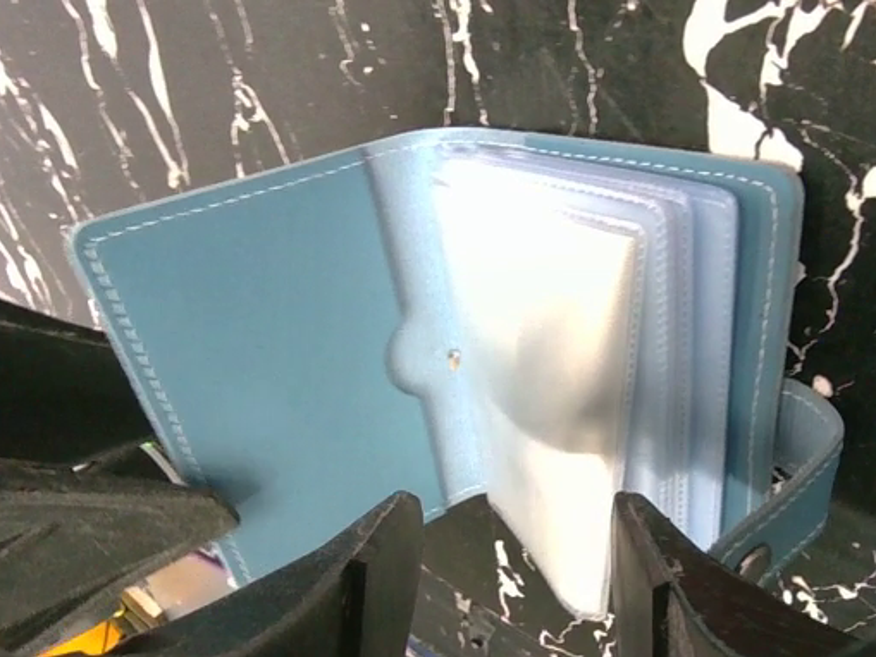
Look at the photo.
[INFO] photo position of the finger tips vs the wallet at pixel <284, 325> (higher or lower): lower
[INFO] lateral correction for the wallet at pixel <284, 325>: 5.0cm to the left
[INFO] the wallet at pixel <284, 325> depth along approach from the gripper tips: 3.9cm
